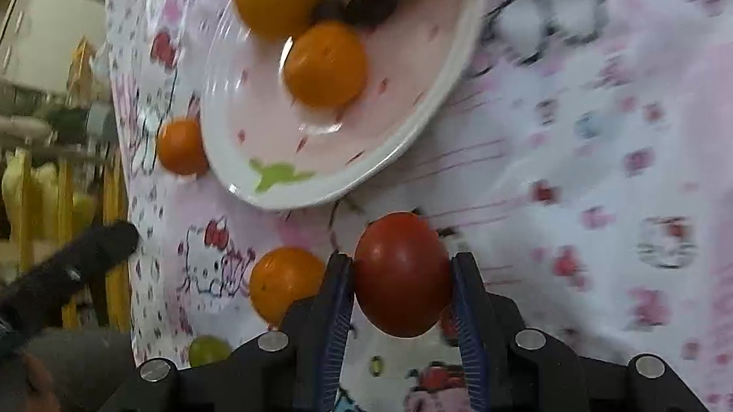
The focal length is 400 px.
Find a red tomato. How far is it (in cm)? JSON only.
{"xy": [401, 261], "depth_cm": 11.6}
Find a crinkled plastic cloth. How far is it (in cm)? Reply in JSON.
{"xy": [679, 150], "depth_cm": 11.3}
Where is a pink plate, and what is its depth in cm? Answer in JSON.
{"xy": [281, 155], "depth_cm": 21.9}
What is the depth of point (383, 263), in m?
0.116
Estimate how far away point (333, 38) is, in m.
0.182
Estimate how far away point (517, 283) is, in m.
0.135
